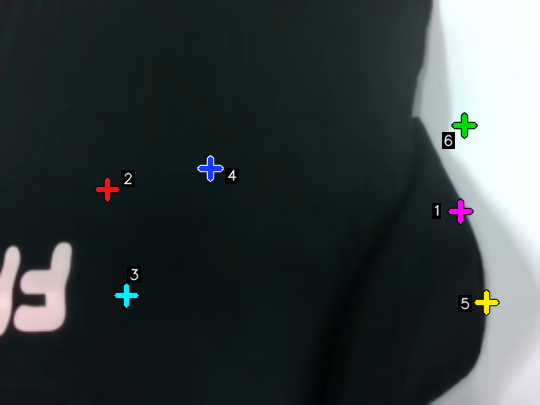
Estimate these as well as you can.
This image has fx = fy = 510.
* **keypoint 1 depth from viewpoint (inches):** 8.3
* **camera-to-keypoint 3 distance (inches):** 10.1
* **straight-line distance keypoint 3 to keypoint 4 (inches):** 3.0
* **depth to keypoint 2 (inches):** 11.2
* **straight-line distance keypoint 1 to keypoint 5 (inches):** 1.5
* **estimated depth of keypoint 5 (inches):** 7.7
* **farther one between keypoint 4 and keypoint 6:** keypoint 4
